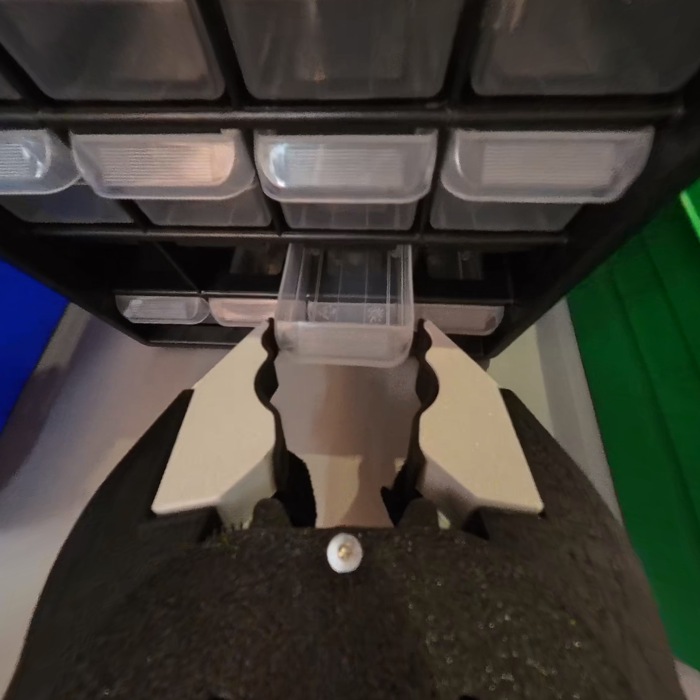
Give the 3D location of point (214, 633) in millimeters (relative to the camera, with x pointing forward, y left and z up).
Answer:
(41, 19, -40)

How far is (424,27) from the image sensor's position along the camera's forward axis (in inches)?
2.60

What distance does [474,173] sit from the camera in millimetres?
89

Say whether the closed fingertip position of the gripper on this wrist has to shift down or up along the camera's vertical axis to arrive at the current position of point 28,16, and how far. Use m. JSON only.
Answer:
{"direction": "up", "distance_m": 0.062}

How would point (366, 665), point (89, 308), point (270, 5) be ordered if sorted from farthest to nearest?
point (89, 308) → point (270, 5) → point (366, 665)

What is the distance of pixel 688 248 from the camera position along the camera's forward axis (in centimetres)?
13.7

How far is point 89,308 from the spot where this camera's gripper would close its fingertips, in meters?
0.155

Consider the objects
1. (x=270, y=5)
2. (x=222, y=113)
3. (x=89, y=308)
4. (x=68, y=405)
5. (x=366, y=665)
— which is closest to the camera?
(x=366, y=665)

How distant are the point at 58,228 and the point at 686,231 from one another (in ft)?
0.947

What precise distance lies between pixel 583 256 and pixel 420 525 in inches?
4.61

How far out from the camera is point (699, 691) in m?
0.145

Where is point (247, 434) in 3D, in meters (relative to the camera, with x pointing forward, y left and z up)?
(0.076, 0.026, -0.022)

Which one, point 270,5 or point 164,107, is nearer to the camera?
point 270,5

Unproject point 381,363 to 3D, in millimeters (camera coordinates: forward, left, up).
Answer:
(125, -14, -6)

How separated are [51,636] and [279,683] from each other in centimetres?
3.6

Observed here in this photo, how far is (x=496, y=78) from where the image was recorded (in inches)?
2.94

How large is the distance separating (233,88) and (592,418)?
0.259m

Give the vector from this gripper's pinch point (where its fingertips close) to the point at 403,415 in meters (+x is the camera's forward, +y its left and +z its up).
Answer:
(0.054, -0.039, -0.061)

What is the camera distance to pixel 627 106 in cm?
7.7

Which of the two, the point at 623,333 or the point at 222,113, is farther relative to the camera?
the point at 623,333

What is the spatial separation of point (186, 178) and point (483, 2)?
8.9cm

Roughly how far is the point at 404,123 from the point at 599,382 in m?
0.207

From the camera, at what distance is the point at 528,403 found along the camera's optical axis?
20.6 cm

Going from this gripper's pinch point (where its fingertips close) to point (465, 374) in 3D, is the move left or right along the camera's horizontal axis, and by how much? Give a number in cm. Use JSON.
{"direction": "right", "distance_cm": 3.9}

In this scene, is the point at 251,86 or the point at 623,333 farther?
the point at 623,333

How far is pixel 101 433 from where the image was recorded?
0.685ft

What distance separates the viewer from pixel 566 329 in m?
0.226
